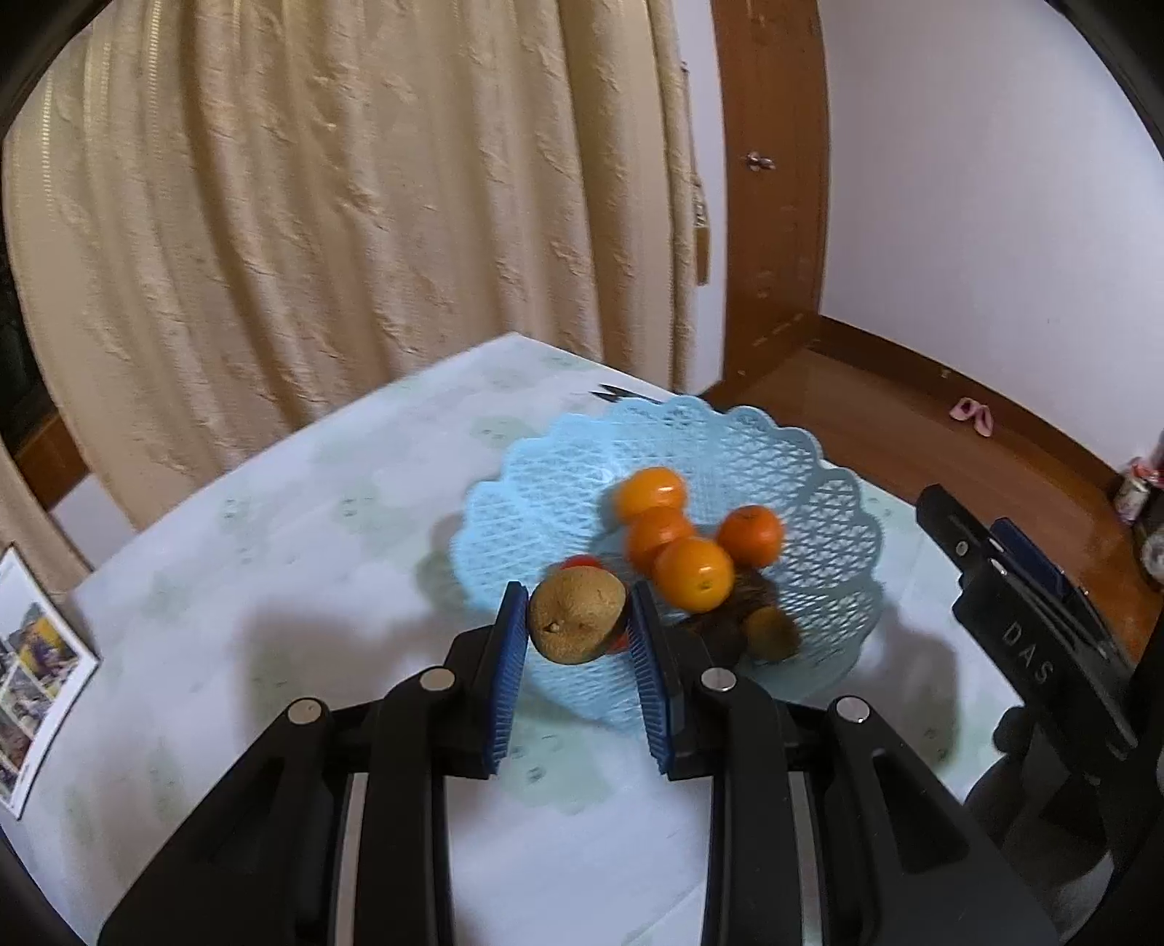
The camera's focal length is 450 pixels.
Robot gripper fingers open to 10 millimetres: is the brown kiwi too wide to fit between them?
Yes.

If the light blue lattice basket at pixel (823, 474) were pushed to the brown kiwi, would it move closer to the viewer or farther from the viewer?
Closer.

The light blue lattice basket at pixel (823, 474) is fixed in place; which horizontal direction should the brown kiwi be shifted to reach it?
Right.

